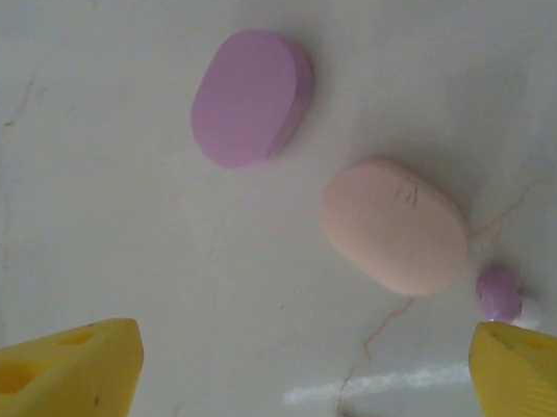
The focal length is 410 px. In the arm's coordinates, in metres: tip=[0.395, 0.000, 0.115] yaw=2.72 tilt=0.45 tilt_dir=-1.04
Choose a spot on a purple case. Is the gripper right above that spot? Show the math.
Purple case: pixel (252, 99)
Spot straight below the gripper: (372, 247)
Offset right in the image ≈ -0.049 m
Offset up in the image ≈ 0.056 m
Image right, in the arm's axes = (cos(yaw), sin(yaw)) = (cos(2.72), sin(2.72)) = (-0.912, 0.409)
Image up, in the arm's axes = (-sin(yaw), cos(yaw)) = (-0.409, -0.912)
Move = offset right × image right + offset up × image up = -0.049 × (-0.912, 0.409) + 0.056 × (-0.409, -0.912) = (0.022, -0.071) m
Goal = tip + move = (0.395, 0.000) + (0.022, -0.071) = (0.417, -0.071) m
Length of the move = √(0.022² + (-0.071)²) = 0.074 m
Lined up (within 0.02 m)? 0.074 ≥ 0.02, so no
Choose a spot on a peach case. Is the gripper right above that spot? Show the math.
Peach case: pixel (395, 226)
Spot straight below the gripper: (372, 247)
Offset right in the image ≈ 0.008 m
Offset up in the image ≈ 0.009 m
Image right, in the arm's axes = (cos(yaw), sin(yaw)) = (cos(2.72), sin(2.72)) = (-0.912, 0.409)
Image up, in the arm's axes = (-sin(yaw), cos(yaw)) = (-0.409, -0.912)
Move = offset right × image right + offset up × image up = 0.008 × (-0.912, 0.409) + 0.009 × (-0.409, -0.912) = (-0.011, -0.005) m
Goal = tip + move = (0.395, 0.000) + (-0.011, -0.005) = (0.384, -0.005) m
Length of the move = √((-0.011)² + (-0.005)²) = 0.012 m
Lined up (within 0.02 m)? 0.012 < 0.02, so yes
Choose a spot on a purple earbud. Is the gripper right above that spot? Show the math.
Purple earbud: pixel (499, 294)
Spot straight below the gripper: (372, 247)
Offset right in the image ≈ 0.047 m
Offset up in the image ≈ -0.019 m
Image right, in the arm's axes = (cos(yaw), sin(yaw)) = (cos(2.72), sin(2.72)) = (-0.912, 0.409)
Image up, in the arm's axes = (-sin(yaw), cos(yaw)) = (-0.409, -0.912)
Move = offset right × image right + offset up × image up = 0.047 × (-0.912, 0.409) + (-0.019) × (-0.409, -0.912) = (-0.035, 0.037) m
Goal = tip + move = (0.395, 0.000) + (-0.035, 0.037) = (0.360, 0.037) m
Length of the move = √((-0.035)² + 0.037²) = 0.051 m
Lined up (within 0.02 m)? 0.051 ≥ 0.02, so no
